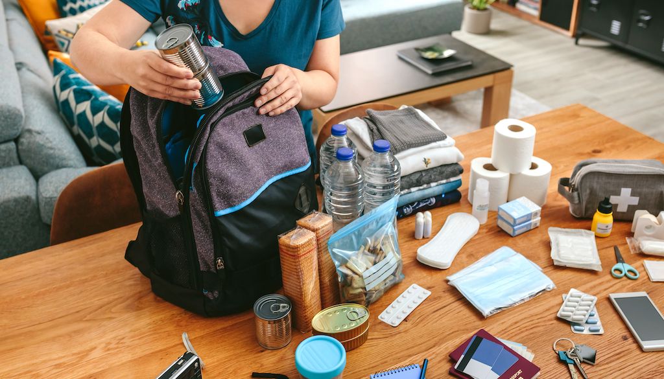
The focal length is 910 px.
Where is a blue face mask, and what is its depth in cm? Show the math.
Position in the image: (500, 280)
Endpoints: (451, 285), (547, 276)
Size in the image = sqrt((547 - 451)^2 + (285 - 276)^2) = 96 px
Actual size ≈ 17.0 cm
Depth = focal length * actual size / size in the image = 910 * 17.0 / 96 = 161.1 cm
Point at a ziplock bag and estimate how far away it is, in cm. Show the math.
Position in the image: (367, 255)
Endpoints: (355, 302), (391, 198)
Size in the image = sqrt((391 - 355)^2 + (302 - 198)^2) = 110 px
Actual size ≈ 18.7 cm
Depth = focal length * actual size / size in the image = 910 * 18.7 / 110 = 154.7 cm
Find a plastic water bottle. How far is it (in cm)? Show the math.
Position in the image: (343, 189)
Endpoints: (342, 227), (345, 147)
Size in the image = sqrt((345 - 342)^2 + (227 - 147)^2) = 80 px
Actual size ≈ 14.5 cm
Depth = focal length * actual size / size in the image = 910 * 14.5 / 80 = 164.9 cm
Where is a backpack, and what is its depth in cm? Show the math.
Position in the image: (214, 192)
Endpoints: (210, 315), (220, 48)
Size in the image = sqrt((220 - 210)^2 + (315 - 48)^2) = 267 px
Actual size ≈ 45.2 cm
Depth = focal length * actual size / size in the image = 910 * 45.2 / 267 = 154.1 cm
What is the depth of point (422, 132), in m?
1.793
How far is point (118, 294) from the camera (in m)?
1.642
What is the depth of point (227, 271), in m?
1.532
